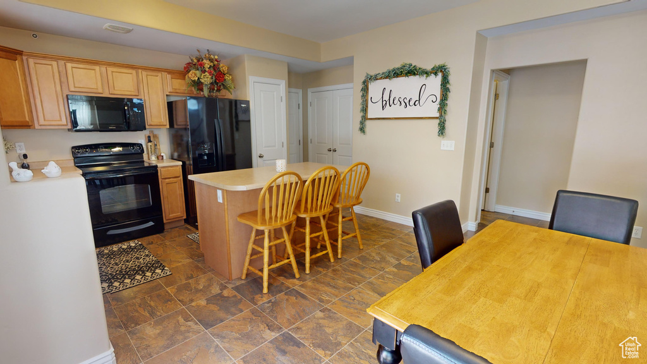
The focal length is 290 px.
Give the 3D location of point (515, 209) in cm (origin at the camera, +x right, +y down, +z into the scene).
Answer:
(295, 42, 453)

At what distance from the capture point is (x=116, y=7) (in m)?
2.75

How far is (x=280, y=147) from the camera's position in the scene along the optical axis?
4758 mm

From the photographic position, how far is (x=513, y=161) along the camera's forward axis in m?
4.45

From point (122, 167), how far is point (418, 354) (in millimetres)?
3812

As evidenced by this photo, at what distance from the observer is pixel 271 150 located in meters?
4.63

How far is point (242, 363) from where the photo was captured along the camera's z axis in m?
1.71

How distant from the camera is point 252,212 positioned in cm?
263

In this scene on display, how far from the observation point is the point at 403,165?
402cm

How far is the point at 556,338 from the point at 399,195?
3313 millimetres

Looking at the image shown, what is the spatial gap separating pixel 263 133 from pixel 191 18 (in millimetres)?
1718

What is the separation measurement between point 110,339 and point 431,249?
2089 millimetres

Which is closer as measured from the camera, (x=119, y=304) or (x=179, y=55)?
(x=119, y=304)

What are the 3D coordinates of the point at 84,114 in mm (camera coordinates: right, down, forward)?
(-2694, -758, 3312)

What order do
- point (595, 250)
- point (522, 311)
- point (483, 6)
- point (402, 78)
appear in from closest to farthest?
1. point (522, 311)
2. point (595, 250)
3. point (483, 6)
4. point (402, 78)

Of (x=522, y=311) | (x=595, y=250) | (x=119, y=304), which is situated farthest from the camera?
(x=119, y=304)

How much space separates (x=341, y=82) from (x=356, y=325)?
13.6 feet

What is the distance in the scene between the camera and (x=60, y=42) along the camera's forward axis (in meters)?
3.33

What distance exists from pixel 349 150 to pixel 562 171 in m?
3.09

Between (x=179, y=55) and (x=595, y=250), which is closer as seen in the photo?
(x=595, y=250)

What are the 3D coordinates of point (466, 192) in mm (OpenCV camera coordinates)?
(1830, 133, 3760)

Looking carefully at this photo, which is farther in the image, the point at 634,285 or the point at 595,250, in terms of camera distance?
the point at 595,250

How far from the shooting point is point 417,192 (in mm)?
3934
